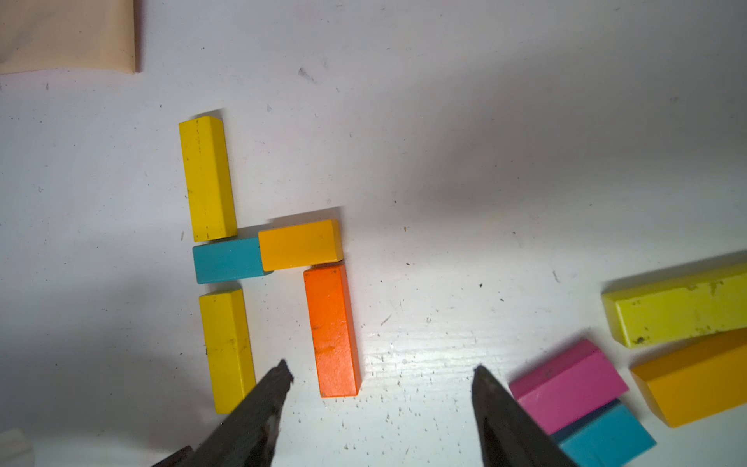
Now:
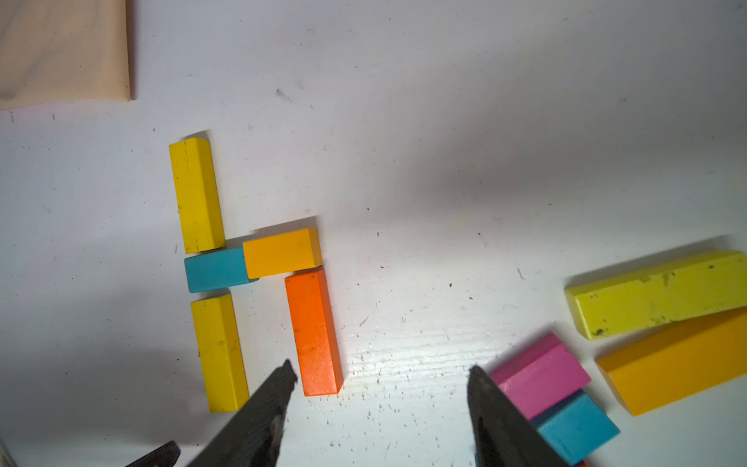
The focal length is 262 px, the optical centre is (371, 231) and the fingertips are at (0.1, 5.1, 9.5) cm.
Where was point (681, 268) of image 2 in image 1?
[730, 277]
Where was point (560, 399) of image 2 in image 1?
[595, 408]
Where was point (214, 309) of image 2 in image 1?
[225, 305]
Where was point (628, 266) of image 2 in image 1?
[672, 273]
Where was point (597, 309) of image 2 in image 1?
[638, 316]
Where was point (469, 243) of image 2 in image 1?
[501, 242]
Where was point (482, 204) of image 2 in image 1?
[518, 201]
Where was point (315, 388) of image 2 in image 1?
[333, 389]
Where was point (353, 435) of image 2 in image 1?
[370, 438]
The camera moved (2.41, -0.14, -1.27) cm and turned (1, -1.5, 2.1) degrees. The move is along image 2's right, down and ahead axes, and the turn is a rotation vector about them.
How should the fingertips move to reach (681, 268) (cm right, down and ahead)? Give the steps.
Same point in image 1: (730, 277)
Lens distortion: small
Corrected for the turn = (730, 277) rotated by (-1, 1.5, -2.1) degrees = (753, 270)
Parallax in x = 753 − 681 = 72 px
Pixels from centre = 753 − 371 = 382 px
Depth = (focal length × move right − pixels from centre × move ahead) / parallax = (262 × 2.41 − 382 × (-1.27)) / 72 = (631.42 − (-485.14)) / 72 = 1116.56 / 72 = 15.5 cm
Right of the camera = (x − centre x) × depth / focal length = (681 − 371) × 15.5 / 262 = 18.3 cm
Down from the camera = (y − centre y) × depth / focal length = (268 − 231) × 15.5 / 262 = 2.2 cm
From the fingertips = (right, down, depth) − fingertips = (18.3, 2.2, 15.5) − (0.1, 5.1, 9.5) = (18.2, -2.9, 6.0) cm
Would closing now pinch that exact spot? no
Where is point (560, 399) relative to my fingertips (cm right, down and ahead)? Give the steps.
Same point in image 1: (595, 408)
Lens distortion: small
Corrected for the turn = (595, 408) rotated by (-1, 1.5, -2.1) degrees = (617, 410)
Parallax in x = 617 − 560 = 57 px
Pixels from centre = 617 − 371 = 246 px
Depth = (focal length × move right − pixels from centre × move ahead) / parallax = (262 × 2.41 − 246 × (-1.27)) / 57 = (631.42 − (-312.42)) / 57 = 943.84 / 57 = 16.6 cm
Right of the camera ≈ 12.1 cm
Down from the camera ≈ 10.0 cm
From the fingertips = (right, down, depth) − fingertips = (12.1, 10.0, 16.6) − (0.1, 5.1, 9.5) = (12.0, 4.9, 7.1) cm
Would closing now pinch that exact spot? no
